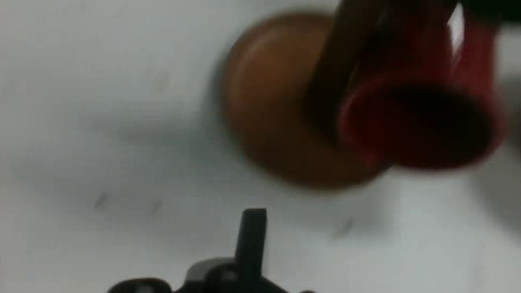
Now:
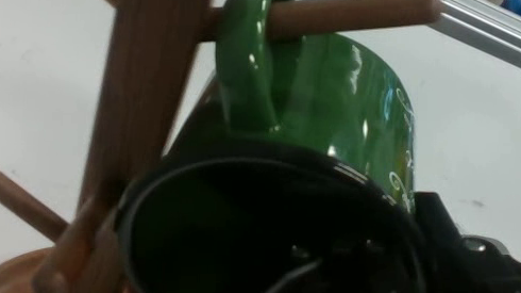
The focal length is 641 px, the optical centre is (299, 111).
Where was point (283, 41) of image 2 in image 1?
out of view
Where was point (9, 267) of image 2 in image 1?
[259, 20]
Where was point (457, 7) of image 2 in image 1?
out of view
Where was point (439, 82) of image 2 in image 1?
out of view
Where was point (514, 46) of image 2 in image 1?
out of view
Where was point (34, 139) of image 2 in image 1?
out of view
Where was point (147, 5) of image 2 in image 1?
out of view
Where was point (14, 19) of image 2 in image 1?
out of view
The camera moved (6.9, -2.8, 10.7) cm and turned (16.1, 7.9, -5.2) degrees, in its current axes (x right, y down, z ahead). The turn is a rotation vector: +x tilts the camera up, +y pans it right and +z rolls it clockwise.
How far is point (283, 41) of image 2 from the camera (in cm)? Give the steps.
Same point in image 1: out of view, so can't triangulate
Depth by eye ≈ 16.9 cm
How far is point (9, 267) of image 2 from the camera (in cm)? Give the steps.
Same point in image 1: (259, 20)
Lens distortion: small
Without the rotation = (259, 20) rotated by (-16.1, -7.9, 5.2) degrees = (169, 194)
Parallax in x = 169 − 9 = 160 px
Pixels from centre = 169 − 299 = -130 px
Depth = (focal length × move right − pixels from centre × move ahead) ÷ parallax = (641 × 6.9 − (-130) × 10.7) ÷ 160 = (4422.9 − (-1391)) ÷ 160 = 5813.9 ÷ 160 = 36.3 cm
